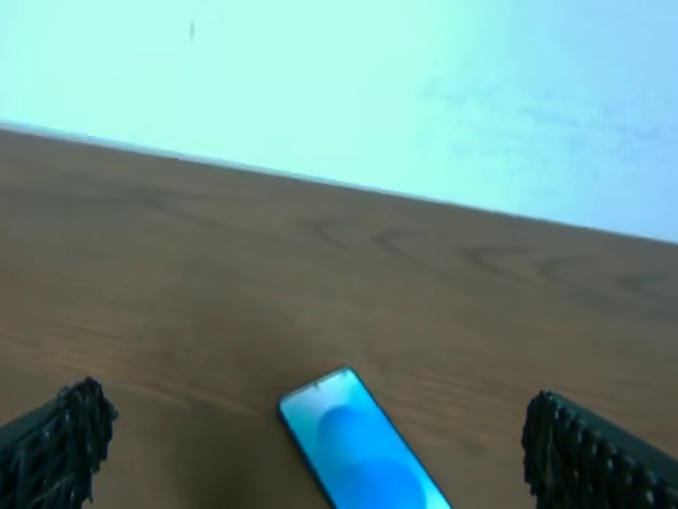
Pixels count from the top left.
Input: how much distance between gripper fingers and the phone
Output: Around 10.7 in to the phone.
